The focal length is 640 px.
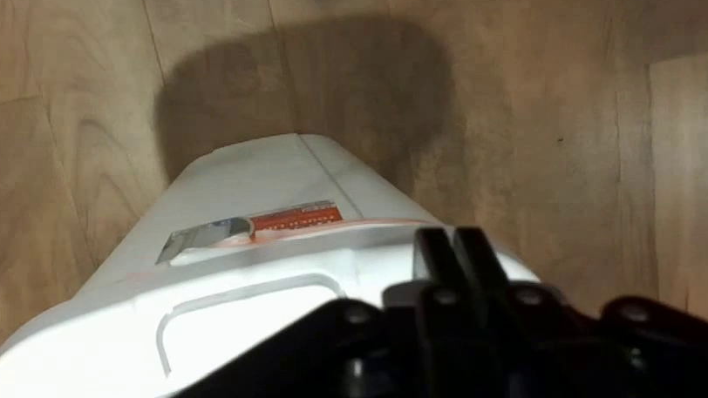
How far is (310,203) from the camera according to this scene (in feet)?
1.396

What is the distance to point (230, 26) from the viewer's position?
0.824 meters

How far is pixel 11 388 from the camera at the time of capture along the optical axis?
28.3 centimetres

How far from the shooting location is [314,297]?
0.964 ft

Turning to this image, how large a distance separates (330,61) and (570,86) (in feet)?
1.116

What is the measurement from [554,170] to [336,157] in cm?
39.8

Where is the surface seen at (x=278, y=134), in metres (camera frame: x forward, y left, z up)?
(0.864, 0.102, 0.087)

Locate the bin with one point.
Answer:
[253,179]

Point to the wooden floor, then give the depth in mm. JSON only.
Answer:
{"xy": [563, 158], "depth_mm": 930}

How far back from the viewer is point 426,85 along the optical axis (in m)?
0.877

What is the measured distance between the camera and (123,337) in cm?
28.5

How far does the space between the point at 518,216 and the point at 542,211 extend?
0.037m

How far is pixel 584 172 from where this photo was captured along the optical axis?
940mm

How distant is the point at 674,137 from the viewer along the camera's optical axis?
0.948 meters

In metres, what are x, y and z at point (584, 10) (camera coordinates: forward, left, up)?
(0.883, -0.313, 0.257)

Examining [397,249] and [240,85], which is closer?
[397,249]

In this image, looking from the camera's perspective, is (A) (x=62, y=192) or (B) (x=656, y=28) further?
(B) (x=656, y=28)

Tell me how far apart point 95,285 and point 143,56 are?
56.1 centimetres

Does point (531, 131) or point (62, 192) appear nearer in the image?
point (62, 192)
